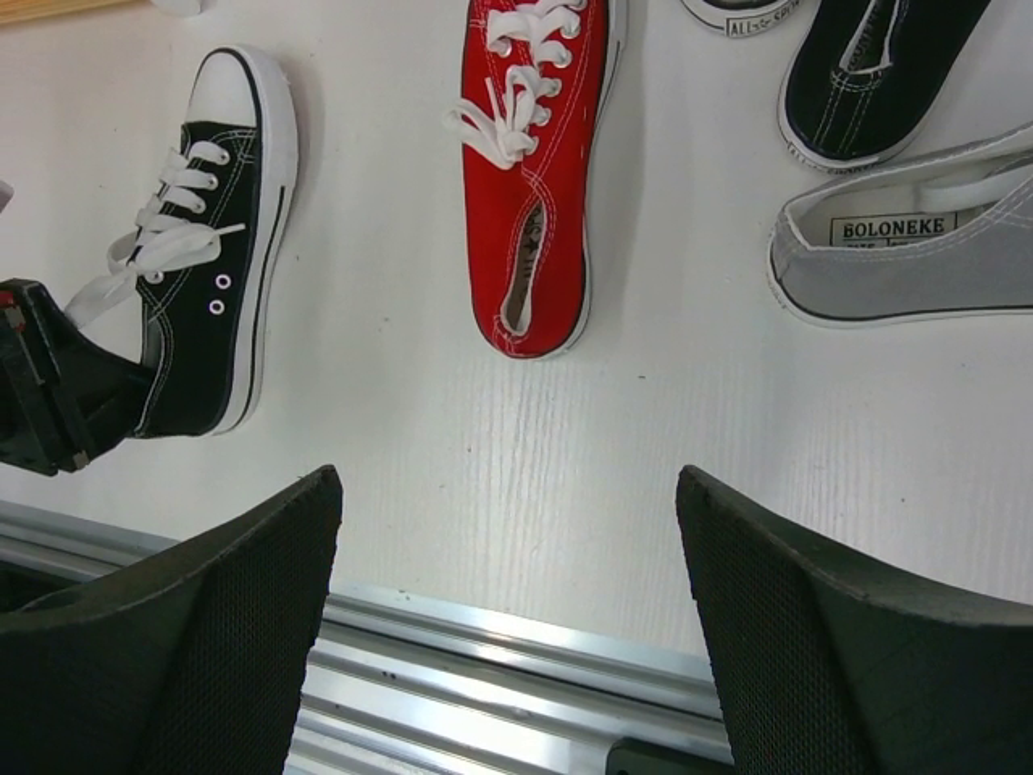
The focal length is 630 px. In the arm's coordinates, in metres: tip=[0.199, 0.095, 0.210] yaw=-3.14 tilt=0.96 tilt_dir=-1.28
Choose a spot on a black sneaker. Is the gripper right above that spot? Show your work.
Black sneaker: pixel (218, 242)
Spot straight below the gripper: (649, 443)
Offset right in the image: about -0.262 m
Offset up in the image: about 0.125 m
Image right, in the arm's axes = (cos(yaw), sin(yaw)) = (cos(-3.14), sin(-3.14)) = (-1.000, -0.002)
Image up, in the arm's axes = (-sin(yaw), cos(yaw)) = (0.002, -1.000)
Move = offset right * image right + offset up * image up = -0.262 * (-1.000, -0.002) + 0.125 * (0.002, -1.000) = (0.262, -0.124) m
Goal = tip + move = (0.199, 0.095) + (0.262, -0.124) = (0.461, -0.029) m
Distance to move = sqrt(0.262^2 + (-0.124)^2) = 0.290 m
Lined up (within 0.02 m)? 0.290 >= 0.02, so no
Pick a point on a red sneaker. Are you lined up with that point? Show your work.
Red sneaker: pixel (533, 162)
Spot straight below the gripper: (649, 443)
Offset right in the image: about -0.043 m
Offset up in the image: about 0.136 m
Image right, in the arm's axes = (cos(yaw), sin(yaw)) = (cos(-3.14), sin(-3.14)) = (-1.000, -0.002)
Image up, in the arm's axes = (-sin(yaw), cos(yaw)) = (0.002, -1.000)
Move = offset right * image right + offset up * image up = -0.043 * (-1.000, -0.002) + 0.136 * (0.002, -1.000) = (0.043, -0.136) m
Goal = tip + move = (0.199, 0.095) + (0.043, -0.136) = (0.242, -0.041) m
Distance to move = sqrt(0.043^2 + (-0.136)^2) = 0.143 m
Lined up (within 0.02 m)? 0.143 >= 0.02, so no
